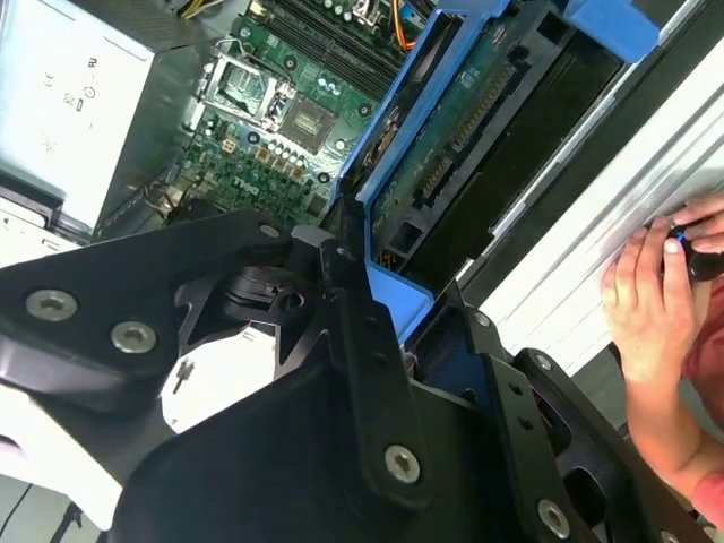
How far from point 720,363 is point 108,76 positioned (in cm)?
84.6

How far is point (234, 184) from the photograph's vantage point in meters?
0.438

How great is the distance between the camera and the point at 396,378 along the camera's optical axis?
0.255 feet

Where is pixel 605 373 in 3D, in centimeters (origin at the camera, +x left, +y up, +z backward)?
(-88.6, -37.7, -160.5)

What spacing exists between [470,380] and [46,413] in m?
0.080

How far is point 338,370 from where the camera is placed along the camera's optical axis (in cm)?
7.8

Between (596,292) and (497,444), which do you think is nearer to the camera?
(497,444)

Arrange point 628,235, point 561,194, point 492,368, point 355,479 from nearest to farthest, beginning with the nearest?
point 355,479
point 492,368
point 561,194
point 628,235

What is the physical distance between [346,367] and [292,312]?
0.118 feet

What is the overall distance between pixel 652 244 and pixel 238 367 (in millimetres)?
501

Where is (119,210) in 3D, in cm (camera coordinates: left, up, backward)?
(18.3, 4.5, -34.0)

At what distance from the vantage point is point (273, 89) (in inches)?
15.39

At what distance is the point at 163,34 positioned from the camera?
0.952ft

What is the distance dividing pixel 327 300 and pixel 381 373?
2.5 cm

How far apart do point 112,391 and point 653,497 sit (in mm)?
97

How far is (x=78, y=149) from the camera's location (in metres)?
0.281

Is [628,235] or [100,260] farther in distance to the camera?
[628,235]

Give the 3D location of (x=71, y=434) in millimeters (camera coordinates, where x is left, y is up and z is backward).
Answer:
(39, -23, -60)

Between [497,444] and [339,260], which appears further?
[339,260]

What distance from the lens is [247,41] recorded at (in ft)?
1.233

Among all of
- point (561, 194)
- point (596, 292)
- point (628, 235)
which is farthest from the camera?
point (596, 292)

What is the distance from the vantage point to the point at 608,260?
0.502 meters

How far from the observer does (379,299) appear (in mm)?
121
